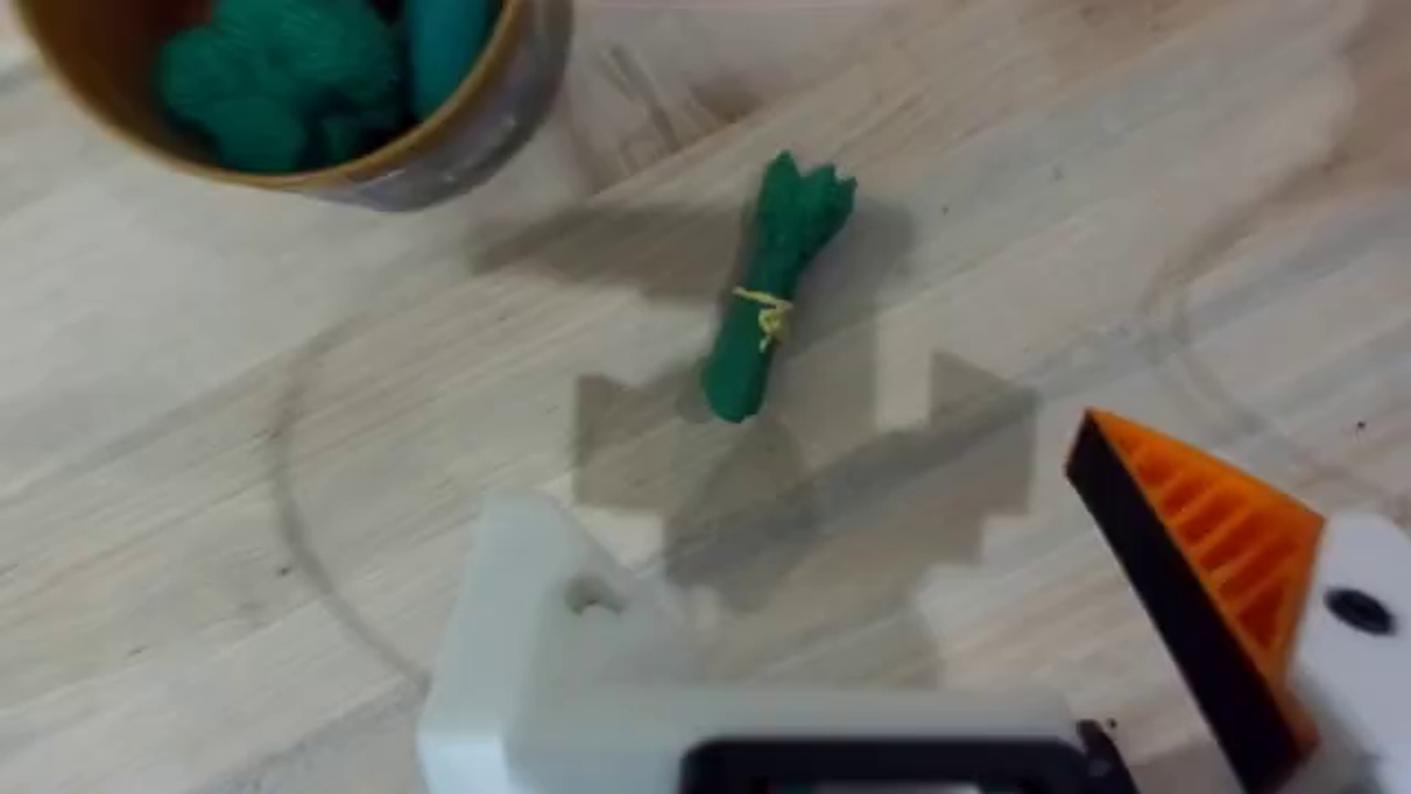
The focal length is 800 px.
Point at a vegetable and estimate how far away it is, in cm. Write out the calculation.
Location: (772, 283)
Edges: (736, 421), (814, 168)
Apparent size = √((814 − 736)² + (421 − 168)²) = 265 px
True size ≈ 9.5 cm
Distance = focal length × true size ÷ apparent size = 800 × 9.5 ÷ 265 = 28.7 cm
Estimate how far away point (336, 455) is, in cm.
31.6
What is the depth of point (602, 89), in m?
0.305
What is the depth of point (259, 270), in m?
0.307
